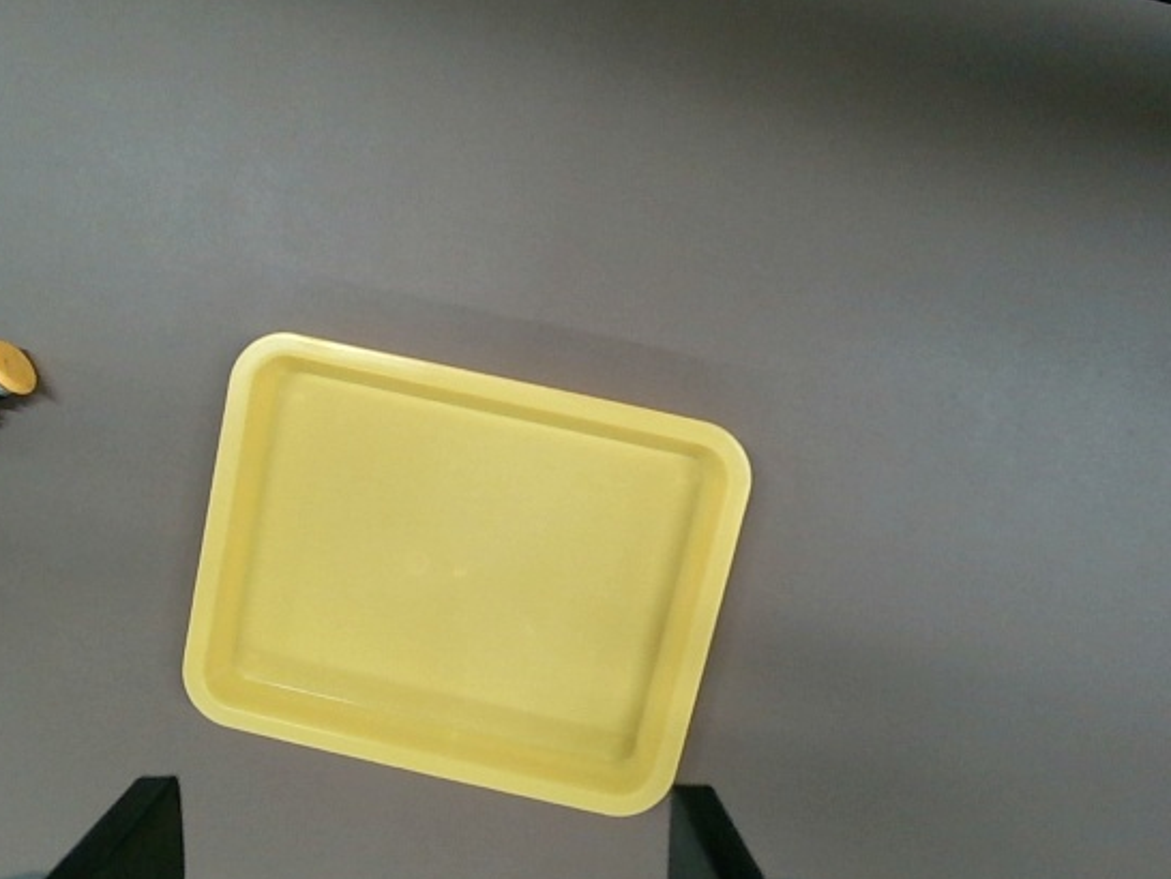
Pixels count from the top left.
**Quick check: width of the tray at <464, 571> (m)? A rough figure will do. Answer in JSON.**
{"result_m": 0.33}

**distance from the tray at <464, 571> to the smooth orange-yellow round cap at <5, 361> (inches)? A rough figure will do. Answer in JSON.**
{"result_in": 13}

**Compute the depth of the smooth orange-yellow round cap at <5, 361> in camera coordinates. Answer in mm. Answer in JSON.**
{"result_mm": 541}

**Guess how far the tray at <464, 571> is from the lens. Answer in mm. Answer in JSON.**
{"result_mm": 561}

